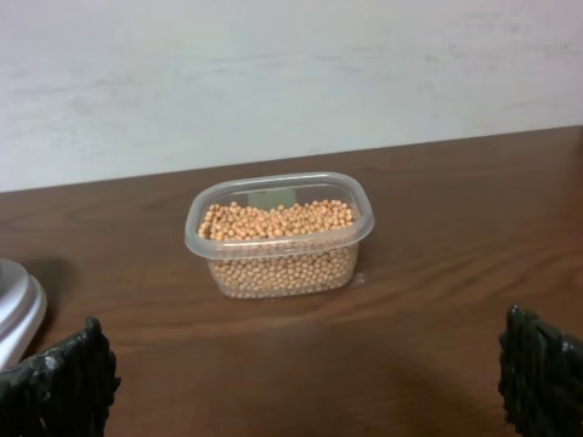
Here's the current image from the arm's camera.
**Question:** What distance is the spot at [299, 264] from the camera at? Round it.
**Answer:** 13 inches.

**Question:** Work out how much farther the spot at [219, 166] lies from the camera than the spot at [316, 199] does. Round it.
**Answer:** 9 inches.

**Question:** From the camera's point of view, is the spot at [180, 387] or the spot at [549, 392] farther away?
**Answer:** The spot at [180, 387].

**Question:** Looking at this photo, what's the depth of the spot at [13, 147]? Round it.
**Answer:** 22 inches.

